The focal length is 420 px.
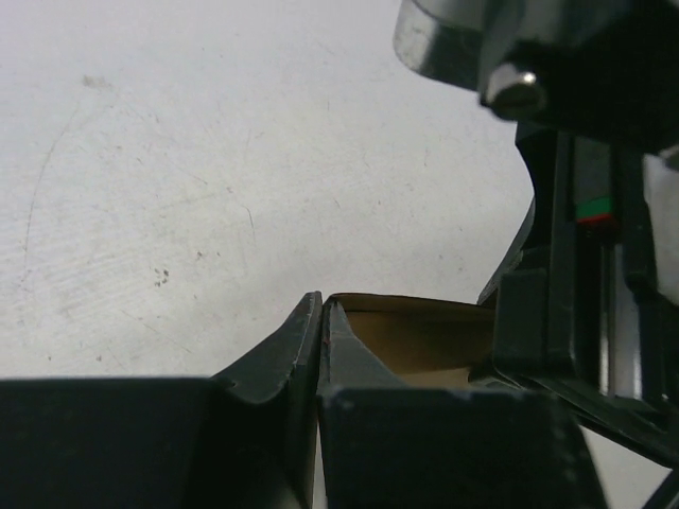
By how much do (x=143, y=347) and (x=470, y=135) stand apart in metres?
0.34

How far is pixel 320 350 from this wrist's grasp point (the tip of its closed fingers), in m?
0.05

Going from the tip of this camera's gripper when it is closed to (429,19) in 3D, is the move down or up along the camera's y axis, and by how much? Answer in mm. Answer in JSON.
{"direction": "up", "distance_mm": 51}

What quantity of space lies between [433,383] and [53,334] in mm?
192

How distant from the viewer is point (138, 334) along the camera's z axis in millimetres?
226

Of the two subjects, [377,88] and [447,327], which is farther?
[377,88]

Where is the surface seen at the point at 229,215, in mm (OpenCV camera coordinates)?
(-72, -29, 281)

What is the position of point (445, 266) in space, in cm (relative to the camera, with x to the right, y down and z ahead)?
(8.1, 0.5, 31.2)

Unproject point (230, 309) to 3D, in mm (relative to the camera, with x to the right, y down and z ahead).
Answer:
(-63, 30, 249)

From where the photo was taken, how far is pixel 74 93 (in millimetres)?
294

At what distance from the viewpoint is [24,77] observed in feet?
0.94

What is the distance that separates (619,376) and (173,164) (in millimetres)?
284

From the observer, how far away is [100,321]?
0.22m

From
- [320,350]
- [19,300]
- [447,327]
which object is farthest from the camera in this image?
[19,300]

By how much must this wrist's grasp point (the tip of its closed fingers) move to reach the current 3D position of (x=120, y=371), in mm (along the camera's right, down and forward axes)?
(-108, 41, 66)

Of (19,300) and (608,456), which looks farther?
(608,456)

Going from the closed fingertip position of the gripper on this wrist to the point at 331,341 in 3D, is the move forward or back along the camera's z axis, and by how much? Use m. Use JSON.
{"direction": "back", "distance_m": 0.049}

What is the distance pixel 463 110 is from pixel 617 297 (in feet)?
1.27

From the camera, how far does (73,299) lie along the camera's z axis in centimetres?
22.6

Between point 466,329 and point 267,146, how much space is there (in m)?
0.21

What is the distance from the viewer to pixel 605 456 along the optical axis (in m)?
0.27

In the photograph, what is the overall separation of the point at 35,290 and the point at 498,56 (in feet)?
0.83

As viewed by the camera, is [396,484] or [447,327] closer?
[396,484]

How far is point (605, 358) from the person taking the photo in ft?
0.24

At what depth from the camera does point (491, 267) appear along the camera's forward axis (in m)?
0.33

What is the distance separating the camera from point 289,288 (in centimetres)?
26.7

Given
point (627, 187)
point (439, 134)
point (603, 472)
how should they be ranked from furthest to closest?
point (439, 134) → point (603, 472) → point (627, 187)
